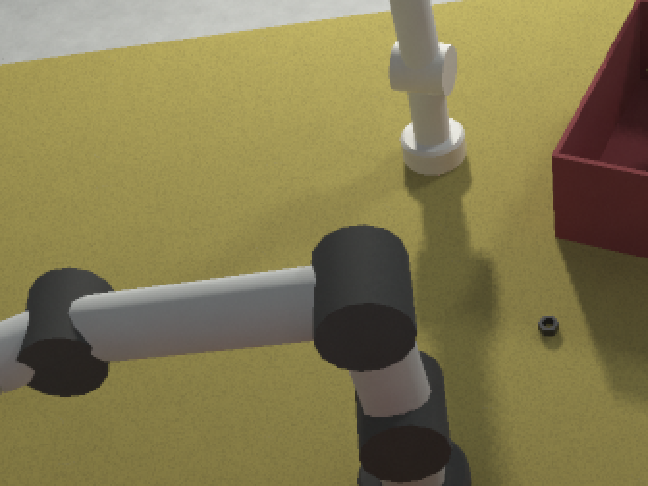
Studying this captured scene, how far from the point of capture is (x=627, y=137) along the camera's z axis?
1.542 m

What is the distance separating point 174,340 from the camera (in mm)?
1116

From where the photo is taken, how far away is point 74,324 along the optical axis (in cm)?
116.7

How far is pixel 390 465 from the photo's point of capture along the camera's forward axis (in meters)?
1.130

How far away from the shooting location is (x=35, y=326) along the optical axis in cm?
117.1

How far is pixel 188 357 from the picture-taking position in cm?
140.7

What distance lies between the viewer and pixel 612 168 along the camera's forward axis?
52.62 inches
